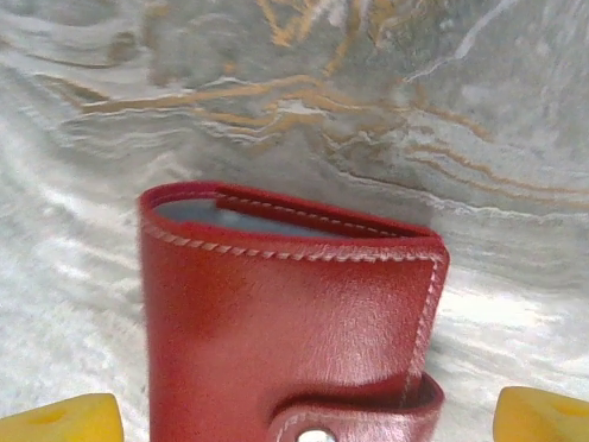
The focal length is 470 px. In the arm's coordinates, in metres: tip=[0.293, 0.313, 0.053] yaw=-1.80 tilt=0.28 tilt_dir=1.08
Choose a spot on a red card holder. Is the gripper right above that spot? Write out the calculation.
Red card holder: pixel (295, 399)
Going straight down, the gripper lands at: (324, 370)
Offset right in the image ≈ -0.007 m
Offset up in the image ≈ -0.009 m
Image right, in the arm's axes = (cos(yaw), sin(yaw)) = (cos(-1.80), sin(-1.80)) = (-0.227, -0.974)
Image up, in the arm's axes = (-sin(yaw), cos(yaw)) = (0.974, -0.227)
Move = offset right × image right + offset up × image up = -0.007 × (-0.227, -0.974) + (-0.009) × (0.974, -0.227) = (-0.007, 0.009) m
Goal = tip + move = (0.293, 0.313) + (-0.007, 0.009) = (0.286, 0.322) m
Length of the move = √((-0.007)² + 0.009²) = 0.011 m
Lined up (within 0.02 m)? 0.011 < 0.02, so yes
